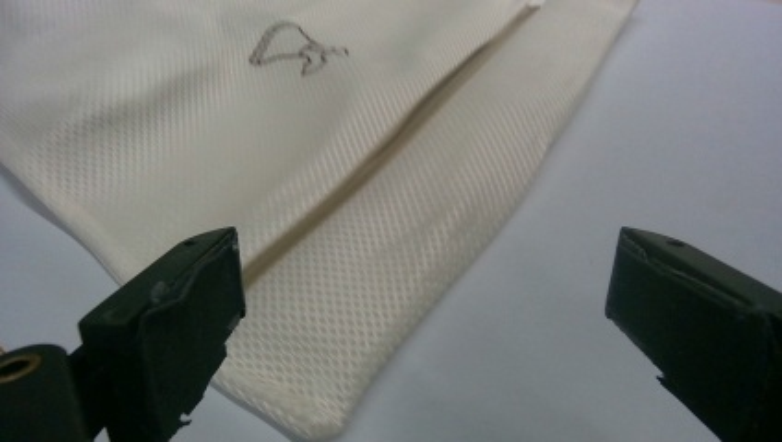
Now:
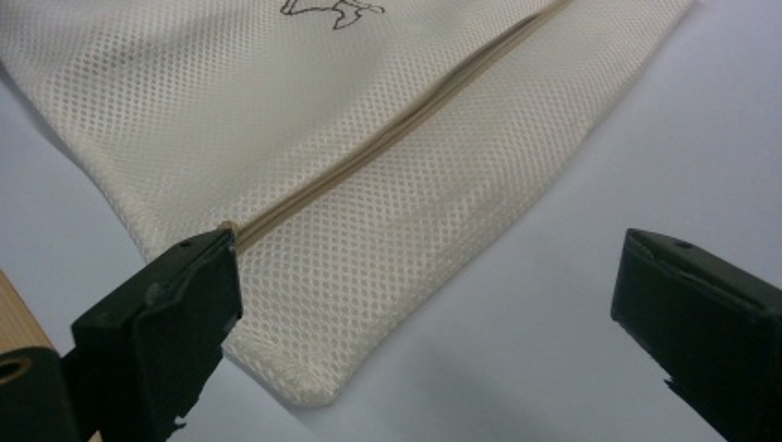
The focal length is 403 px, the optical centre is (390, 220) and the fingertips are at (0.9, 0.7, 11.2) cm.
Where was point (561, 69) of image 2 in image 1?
[516, 91]
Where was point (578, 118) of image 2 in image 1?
[537, 136]
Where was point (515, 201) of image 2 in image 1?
[489, 220]
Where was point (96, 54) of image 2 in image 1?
[76, 121]
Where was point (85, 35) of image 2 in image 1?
[63, 105]
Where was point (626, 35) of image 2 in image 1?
[571, 53]
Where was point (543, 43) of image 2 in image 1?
[497, 68]
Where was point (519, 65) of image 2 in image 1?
[478, 91]
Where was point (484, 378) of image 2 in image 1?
[481, 392]
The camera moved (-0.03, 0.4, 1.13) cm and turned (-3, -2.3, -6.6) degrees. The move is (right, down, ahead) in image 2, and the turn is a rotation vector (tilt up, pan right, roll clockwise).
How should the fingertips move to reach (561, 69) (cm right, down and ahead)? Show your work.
In image 1: (516, 91)
Lens distortion: small, but the point shifts too little to triangulate reliably
Depth ≈ 22.3 cm
Right of the camera ≈ 9.6 cm
Down from the camera ≈ -8.5 cm
Offset = (right, down, depth) - fingertips = (9.6, -8.5, 22.3) - (0.9, 0.7, 11.2) = (8.7, -9.2, 11.1) cm
Is that point where the fingertips would close? no
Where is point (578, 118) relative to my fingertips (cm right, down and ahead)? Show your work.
In image 1: (537, 136)
Lens distortion: small
With the camera's turn undone = (537, 136) rotated by (3, 2.3, 6.6) degrees = (568, 131)
Disparity in y = 131 - 118 = 13 px
Pixels from centre = 131 - 220 = -89 px
Depth = (focal length × move down - pixels from centre × move ahead) / disparity = (403 × 0.4 - (-89) × 1.13) / 13 = (161.2 - (-100.57)) / 13 = 261.77 / 13 = 20.1 cm
Right of the camera = (x - centre x) × depth / focal length = (578 - 390) × 20.1 / 403 = 9.4 cm
Down from the camera = (y - centre y) × depth / focal length = (118 - 220) × 20.1 / 403 = -5.1 cm
Offset = (right, down, depth) - fingertips = (9.4, -5.1, 20.1) - (0.9, 0.7, 11.2) = (8.5, -5.8, 8.9) cm
Is that point where the fingertips would close? no
